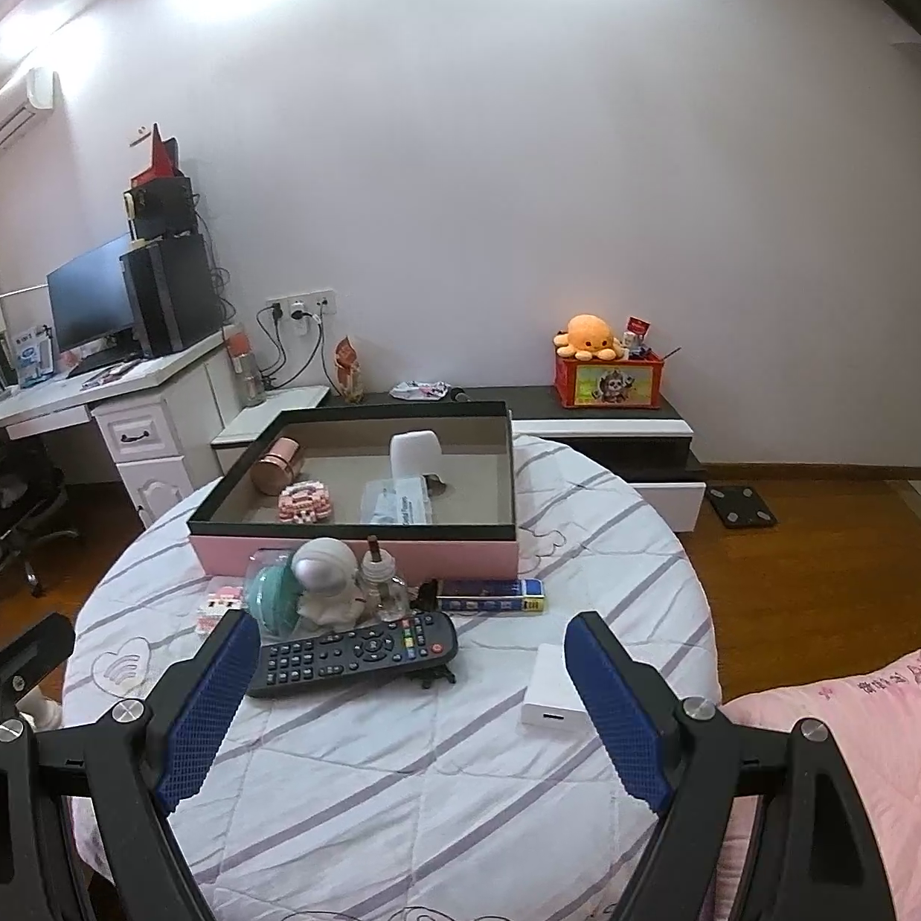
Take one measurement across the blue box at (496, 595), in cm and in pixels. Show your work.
Physical size ≈ 8.1 cm
Opposite edges: (436, 597), (545, 595)
Size in the image = √((545 - 436)² + (597 - 595)²) = 109 px
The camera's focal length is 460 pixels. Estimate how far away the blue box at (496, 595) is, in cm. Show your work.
Distance = focal length × physical size / size in the image = 460 × 8.1 / 109 = 34.2 cm
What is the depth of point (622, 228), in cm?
118.6
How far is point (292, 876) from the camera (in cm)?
17.6
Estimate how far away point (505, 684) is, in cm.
27.5
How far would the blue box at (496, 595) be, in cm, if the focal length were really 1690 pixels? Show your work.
Distance = focal length × physical size / size in the image = 1690 × 8.1 / 109 = 125.6 cm
